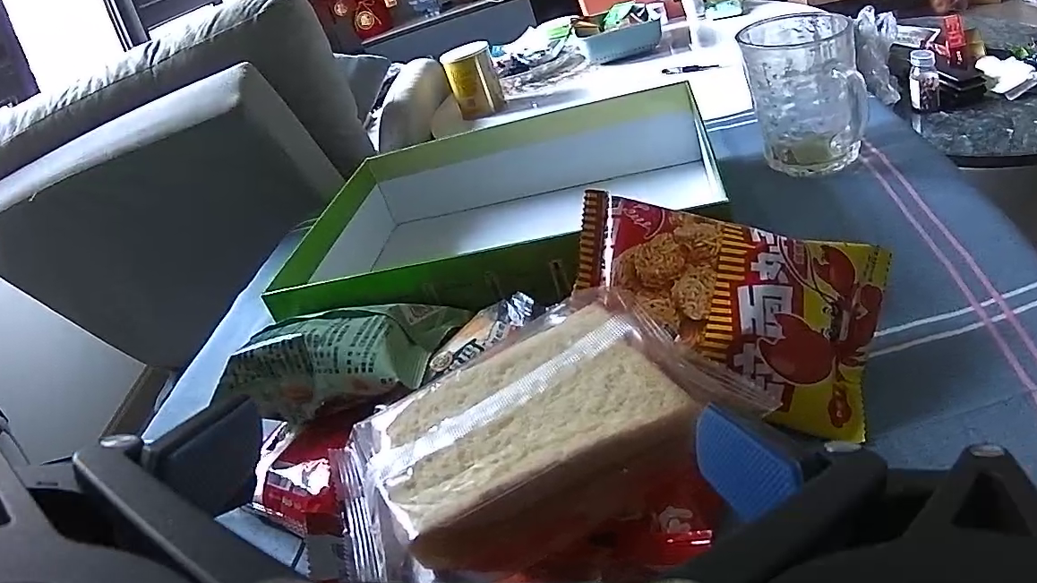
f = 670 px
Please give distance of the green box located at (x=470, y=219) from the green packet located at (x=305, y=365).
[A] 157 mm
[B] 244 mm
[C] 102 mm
[B] 244 mm
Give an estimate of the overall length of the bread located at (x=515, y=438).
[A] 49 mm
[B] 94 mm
[B] 94 mm
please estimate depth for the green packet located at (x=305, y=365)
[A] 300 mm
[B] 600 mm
[A] 300 mm
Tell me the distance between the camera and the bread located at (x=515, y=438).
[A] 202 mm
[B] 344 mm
[A] 202 mm
